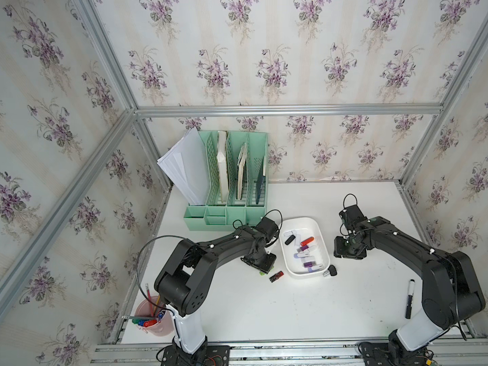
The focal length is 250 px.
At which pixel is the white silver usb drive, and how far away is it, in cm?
(230, 278), 91.3 cm
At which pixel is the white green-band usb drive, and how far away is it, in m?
(267, 297), 0.871 m
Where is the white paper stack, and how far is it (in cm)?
(186, 165), 96.7 cm
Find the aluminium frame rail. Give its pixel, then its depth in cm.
(140, 110), 96.0 cm
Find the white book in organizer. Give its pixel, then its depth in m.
(221, 157), 0.940 m
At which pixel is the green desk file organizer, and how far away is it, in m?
(236, 166), 1.004 m
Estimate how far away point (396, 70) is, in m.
0.891
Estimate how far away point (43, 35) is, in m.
0.609
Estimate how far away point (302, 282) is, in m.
0.911
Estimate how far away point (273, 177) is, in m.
1.255
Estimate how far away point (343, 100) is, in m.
0.970
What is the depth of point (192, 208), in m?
1.038
